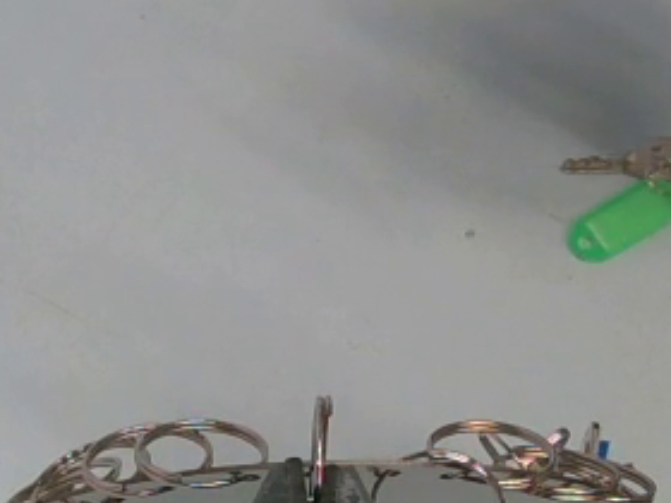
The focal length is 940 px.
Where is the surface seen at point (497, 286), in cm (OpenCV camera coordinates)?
(6.7, 1.5, 39.2)

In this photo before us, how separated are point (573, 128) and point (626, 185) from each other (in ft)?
0.120

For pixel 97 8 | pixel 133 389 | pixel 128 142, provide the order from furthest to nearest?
pixel 97 8 > pixel 128 142 > pixel 133 389

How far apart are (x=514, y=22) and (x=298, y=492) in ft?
1.198

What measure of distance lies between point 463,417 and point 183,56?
9.39 inches

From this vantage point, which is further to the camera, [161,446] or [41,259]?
[41,259]

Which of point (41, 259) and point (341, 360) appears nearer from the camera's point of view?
point (341, 360)

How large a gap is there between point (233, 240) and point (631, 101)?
185mm

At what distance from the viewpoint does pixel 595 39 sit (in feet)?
1.441

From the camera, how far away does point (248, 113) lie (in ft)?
1.513

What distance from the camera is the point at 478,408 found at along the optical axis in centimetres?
36.9

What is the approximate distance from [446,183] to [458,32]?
82 mm

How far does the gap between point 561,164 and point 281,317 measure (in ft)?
0.452

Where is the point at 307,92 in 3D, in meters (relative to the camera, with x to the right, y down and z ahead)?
(-0.013, -0.074, 0.459)

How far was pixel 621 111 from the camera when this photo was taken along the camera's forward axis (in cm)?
41.9

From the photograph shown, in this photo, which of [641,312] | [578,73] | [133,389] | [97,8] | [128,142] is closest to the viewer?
[641,312]

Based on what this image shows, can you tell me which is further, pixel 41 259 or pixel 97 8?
pixel 97 8

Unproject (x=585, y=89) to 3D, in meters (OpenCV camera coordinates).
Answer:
(0.111, -0.070, 0.428)

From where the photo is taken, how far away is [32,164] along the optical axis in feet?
1.559

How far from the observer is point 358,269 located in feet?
1.342

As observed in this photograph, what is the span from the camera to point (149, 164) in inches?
18.10

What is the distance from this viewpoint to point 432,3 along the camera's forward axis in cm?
46.9

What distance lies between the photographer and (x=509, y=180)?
41.4cm
